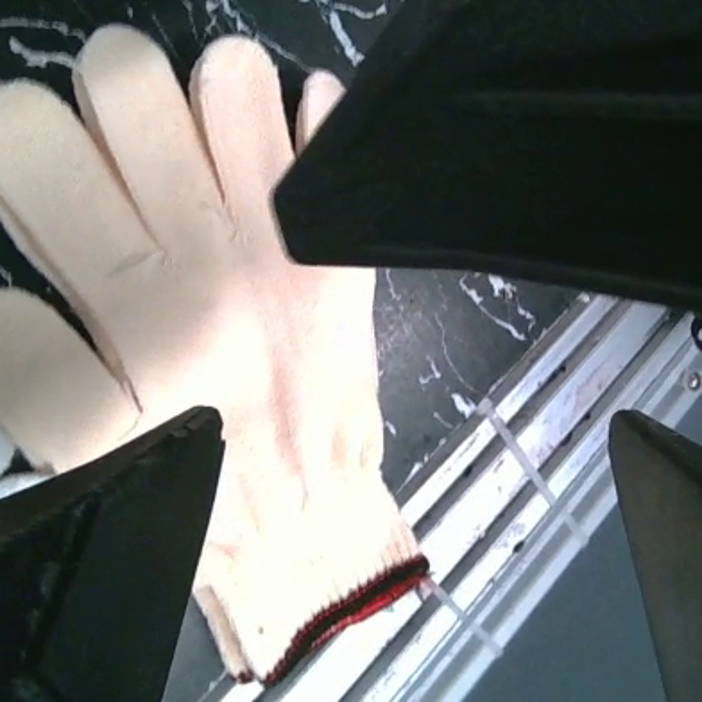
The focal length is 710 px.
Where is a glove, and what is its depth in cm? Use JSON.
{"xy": [138, 208], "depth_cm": 21.7}
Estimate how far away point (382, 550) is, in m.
0.259
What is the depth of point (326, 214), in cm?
9.8
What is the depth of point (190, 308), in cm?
22.4
